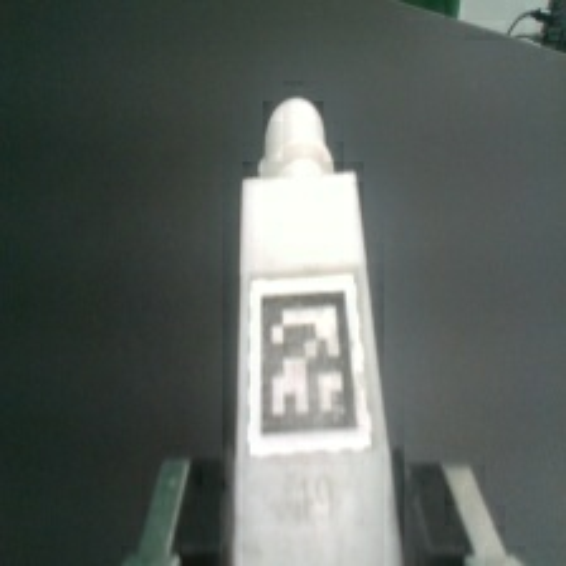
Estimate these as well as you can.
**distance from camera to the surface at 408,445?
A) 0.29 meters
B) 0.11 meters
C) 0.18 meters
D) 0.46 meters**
B)

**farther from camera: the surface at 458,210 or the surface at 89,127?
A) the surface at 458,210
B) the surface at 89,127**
B)

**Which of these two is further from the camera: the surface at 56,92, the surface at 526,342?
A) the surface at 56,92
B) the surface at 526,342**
A)

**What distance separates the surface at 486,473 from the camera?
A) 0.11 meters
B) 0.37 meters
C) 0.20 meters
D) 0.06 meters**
A)

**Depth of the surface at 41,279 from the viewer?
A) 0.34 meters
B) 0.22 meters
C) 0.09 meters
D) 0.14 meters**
D)

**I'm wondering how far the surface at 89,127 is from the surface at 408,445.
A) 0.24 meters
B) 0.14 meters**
B)

